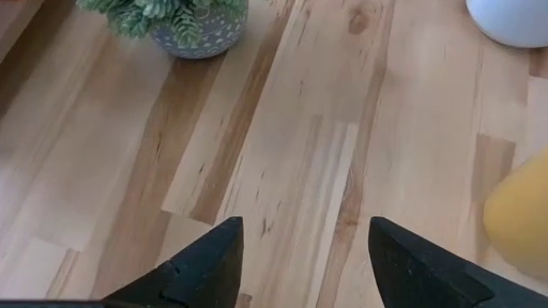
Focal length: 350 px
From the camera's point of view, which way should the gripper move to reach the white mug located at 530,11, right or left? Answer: Right
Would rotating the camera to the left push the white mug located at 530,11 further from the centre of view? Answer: Yes
